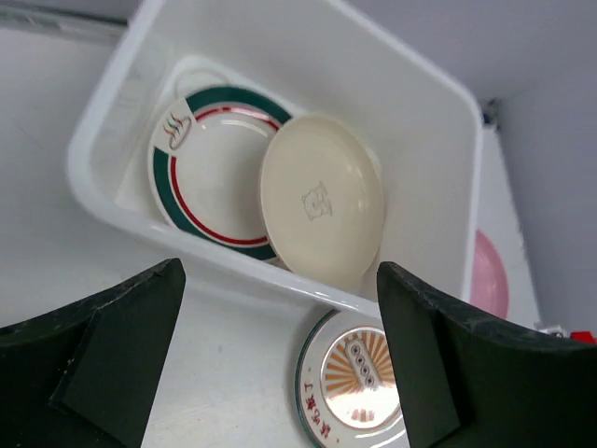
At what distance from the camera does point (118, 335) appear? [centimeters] 9.7 centimeters.
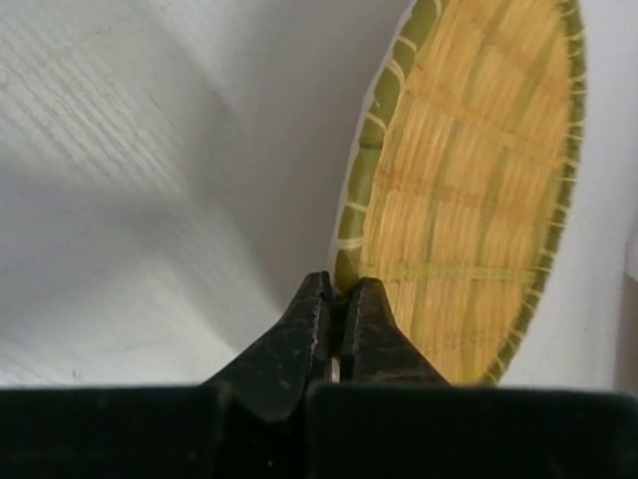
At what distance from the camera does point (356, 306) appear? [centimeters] 11.9 centimeters.
